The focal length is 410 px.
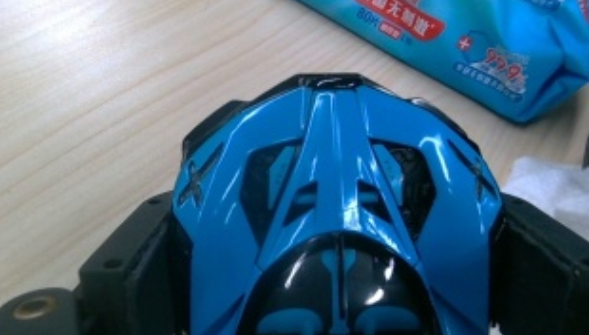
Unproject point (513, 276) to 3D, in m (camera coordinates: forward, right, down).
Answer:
(0.078, 0.042, 0.021)

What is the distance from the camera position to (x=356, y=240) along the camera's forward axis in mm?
70

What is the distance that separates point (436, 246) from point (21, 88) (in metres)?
0.206

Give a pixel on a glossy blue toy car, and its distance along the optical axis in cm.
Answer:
(335, 246), 7.0 cm

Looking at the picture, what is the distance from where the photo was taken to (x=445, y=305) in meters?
0.073

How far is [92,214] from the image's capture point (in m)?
0.167

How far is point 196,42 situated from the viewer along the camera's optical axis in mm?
231

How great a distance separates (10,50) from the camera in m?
0.209

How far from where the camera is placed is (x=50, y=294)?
65mm

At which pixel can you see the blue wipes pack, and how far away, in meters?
(458, 18), 0.213 meters

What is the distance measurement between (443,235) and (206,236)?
0.139 feet

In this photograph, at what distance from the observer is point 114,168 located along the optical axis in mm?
180

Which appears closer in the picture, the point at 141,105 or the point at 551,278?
the point at 551,278

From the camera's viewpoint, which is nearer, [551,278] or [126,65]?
[551,278]

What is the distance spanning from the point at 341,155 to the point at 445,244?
2.5 cm

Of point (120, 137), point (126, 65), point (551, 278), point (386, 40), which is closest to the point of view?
point (551, 278)

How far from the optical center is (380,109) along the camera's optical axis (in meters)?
0.076

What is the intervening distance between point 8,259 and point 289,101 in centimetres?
14.0

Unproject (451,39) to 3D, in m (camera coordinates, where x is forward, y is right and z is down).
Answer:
(0.219, 0.082, -0.067)
